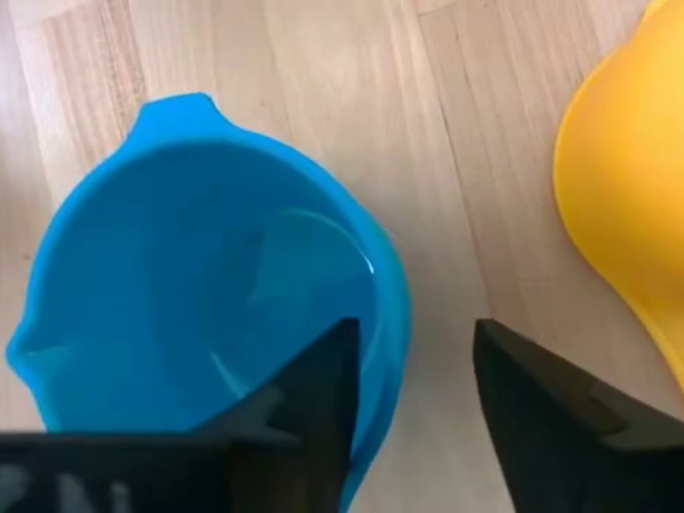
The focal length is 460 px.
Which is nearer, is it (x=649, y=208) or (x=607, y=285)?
(x=649, y=208)

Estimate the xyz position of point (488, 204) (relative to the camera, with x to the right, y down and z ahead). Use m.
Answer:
(0.042, -0.015, 0.130)

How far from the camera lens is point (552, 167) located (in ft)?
0.410

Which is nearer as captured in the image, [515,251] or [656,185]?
[656,185]

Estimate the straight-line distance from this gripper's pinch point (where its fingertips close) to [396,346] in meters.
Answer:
0.016

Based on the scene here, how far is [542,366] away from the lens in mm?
73

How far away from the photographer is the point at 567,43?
123 millimetres

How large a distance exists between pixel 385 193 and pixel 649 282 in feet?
0.239

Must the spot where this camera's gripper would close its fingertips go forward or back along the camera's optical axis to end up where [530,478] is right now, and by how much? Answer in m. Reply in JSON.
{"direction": "back", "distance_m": 0.035}

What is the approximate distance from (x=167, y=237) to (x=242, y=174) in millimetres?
29

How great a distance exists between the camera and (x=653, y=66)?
8.2 centimetres

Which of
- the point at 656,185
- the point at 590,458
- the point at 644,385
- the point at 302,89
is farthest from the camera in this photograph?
the point at 302,89

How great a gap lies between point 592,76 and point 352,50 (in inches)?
2.68

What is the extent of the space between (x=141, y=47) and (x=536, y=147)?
13.0 cm

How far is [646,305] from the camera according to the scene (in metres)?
0.119

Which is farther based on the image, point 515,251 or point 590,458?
point 515,251

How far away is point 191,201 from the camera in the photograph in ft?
0.400

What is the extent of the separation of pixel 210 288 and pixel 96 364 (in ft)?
0.119

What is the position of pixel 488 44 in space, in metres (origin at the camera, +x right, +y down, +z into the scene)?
(0.042, -0.060, 0.128)

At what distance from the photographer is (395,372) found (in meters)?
0.094

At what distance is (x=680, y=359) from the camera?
0.117 metres

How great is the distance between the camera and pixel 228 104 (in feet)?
0.491

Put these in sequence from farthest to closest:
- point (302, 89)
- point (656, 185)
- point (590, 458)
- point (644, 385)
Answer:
point (302, 89), point (644, 385), point (656, 185), point (590, 458)

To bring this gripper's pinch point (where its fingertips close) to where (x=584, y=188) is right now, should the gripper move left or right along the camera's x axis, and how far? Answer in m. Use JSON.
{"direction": "right", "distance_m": 0.039}

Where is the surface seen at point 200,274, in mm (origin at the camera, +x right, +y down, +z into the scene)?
(-41, 5, 139)

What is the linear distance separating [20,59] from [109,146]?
0.047 m

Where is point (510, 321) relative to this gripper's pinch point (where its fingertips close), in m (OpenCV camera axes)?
(0.029, 0.000, 0.021)
